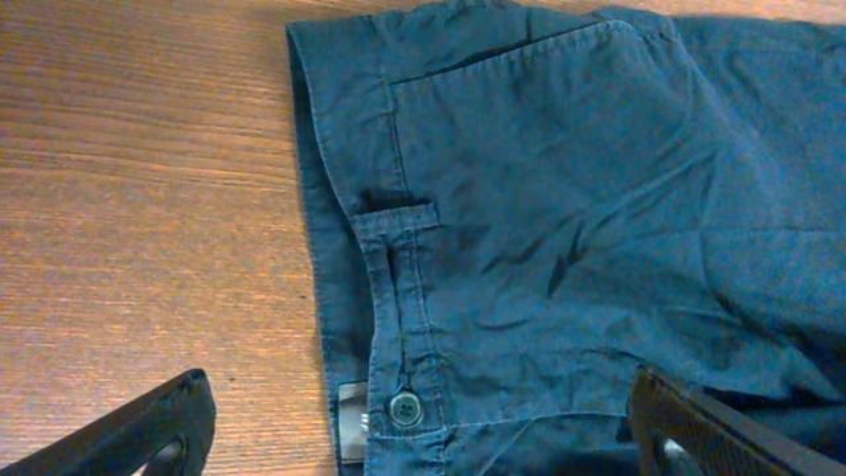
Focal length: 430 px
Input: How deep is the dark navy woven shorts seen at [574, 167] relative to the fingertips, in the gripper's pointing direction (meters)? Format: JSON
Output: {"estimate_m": 0.167}
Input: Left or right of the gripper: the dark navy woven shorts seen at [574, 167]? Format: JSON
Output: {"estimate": "right"}
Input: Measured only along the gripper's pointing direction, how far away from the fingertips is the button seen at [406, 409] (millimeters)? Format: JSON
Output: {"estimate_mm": 81}
